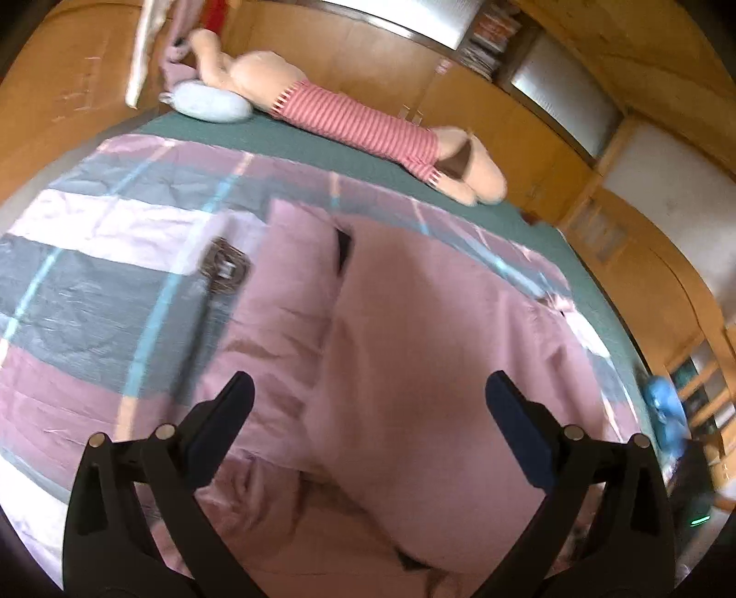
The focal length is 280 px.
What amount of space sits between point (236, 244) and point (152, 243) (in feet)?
0.395

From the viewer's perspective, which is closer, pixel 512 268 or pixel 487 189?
pixel 512 268

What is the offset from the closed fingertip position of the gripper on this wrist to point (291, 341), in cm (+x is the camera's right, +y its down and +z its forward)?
(-5.9, 0.2, 8.0)

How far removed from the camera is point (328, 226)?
0.911 ft

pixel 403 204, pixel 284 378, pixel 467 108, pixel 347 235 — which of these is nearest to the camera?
pixel 284 378

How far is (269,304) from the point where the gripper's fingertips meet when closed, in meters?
0.123

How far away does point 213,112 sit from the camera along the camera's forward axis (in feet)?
1.923

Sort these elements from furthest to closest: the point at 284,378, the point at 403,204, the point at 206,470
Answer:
the point at 403,204, the point at 284,378, the point at 206,470

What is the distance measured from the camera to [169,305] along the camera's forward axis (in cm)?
24.5

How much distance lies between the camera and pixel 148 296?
238 mm

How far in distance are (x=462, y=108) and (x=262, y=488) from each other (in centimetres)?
131.8

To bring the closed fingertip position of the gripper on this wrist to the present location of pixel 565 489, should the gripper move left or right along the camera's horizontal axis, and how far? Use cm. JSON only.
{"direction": "right", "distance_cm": 4.6}

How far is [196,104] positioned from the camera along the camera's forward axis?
55.1cm

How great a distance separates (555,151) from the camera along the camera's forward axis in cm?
107.6

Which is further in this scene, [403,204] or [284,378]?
[403,204]

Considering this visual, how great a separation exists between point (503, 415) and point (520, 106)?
54.51 inches

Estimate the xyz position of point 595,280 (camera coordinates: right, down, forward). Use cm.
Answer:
(115.7, -6.7, 110.4)

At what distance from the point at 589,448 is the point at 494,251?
0.697 m

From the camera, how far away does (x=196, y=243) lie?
12.46 inches

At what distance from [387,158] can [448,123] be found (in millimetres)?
442

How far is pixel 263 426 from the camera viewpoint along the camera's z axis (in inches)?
6.84

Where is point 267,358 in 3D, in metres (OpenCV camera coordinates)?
(-0.078, 0.050, 0.206)

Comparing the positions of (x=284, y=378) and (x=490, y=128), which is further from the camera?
(x=490, y=128)

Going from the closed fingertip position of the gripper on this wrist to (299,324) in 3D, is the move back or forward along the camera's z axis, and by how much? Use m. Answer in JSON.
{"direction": "forward", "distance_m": 0.087}

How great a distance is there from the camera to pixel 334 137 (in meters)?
0.786

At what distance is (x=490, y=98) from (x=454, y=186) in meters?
0.571

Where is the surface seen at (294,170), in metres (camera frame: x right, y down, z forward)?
(-0.160, -0.265, 0.559)
